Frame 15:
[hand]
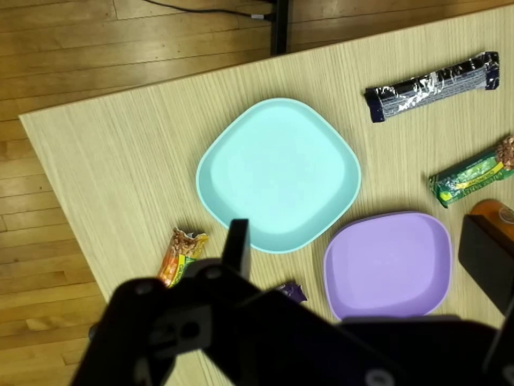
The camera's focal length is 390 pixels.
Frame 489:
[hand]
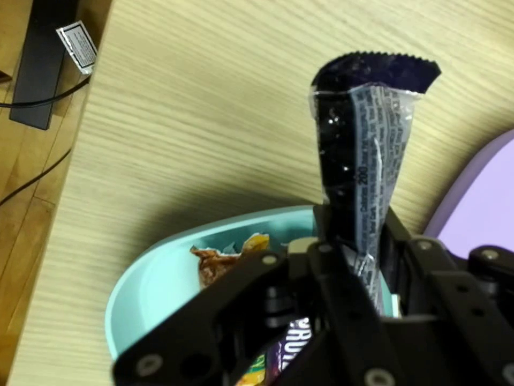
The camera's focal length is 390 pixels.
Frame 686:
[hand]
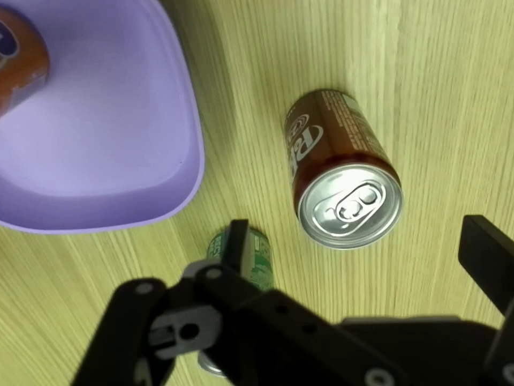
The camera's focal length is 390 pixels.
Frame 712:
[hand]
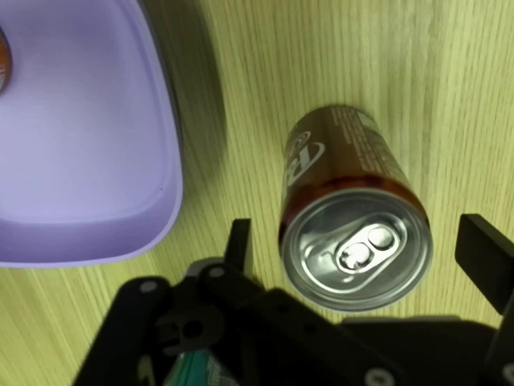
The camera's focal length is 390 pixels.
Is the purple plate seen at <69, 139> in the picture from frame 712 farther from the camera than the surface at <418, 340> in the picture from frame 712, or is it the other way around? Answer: the purple plate seen at <69, 139> in the picture from frame 712
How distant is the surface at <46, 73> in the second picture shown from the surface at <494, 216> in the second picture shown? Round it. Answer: around 84 cm
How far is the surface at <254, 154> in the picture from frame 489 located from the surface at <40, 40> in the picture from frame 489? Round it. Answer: around 74 cm
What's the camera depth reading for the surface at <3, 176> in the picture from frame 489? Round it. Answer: around 94 cm
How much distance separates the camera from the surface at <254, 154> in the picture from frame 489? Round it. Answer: around 24 cm
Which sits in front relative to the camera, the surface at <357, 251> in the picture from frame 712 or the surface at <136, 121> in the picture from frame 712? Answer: the surface at <357, 251> in the picture from frame 712
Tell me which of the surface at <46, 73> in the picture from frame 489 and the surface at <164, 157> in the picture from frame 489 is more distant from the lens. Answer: the surface at <46, 73> in the picture from frame 489
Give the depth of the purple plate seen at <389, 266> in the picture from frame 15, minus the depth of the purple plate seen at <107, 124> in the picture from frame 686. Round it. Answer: 29 cm
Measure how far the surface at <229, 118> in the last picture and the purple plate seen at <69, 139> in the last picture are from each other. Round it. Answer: around 10 cm
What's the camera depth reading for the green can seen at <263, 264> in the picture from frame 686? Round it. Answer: around 30 cm
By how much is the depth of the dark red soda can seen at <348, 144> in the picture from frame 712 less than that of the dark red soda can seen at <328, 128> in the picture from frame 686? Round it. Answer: 5 cm
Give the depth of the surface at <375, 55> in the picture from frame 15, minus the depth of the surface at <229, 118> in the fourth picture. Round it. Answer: 23 cm
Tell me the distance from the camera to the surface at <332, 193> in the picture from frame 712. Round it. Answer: around 13 cm
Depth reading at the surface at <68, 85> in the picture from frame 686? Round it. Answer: around 27 cm
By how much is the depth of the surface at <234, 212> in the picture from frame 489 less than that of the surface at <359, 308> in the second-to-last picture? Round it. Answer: 14 cm
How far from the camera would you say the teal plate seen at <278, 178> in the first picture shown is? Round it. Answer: around 52 cm
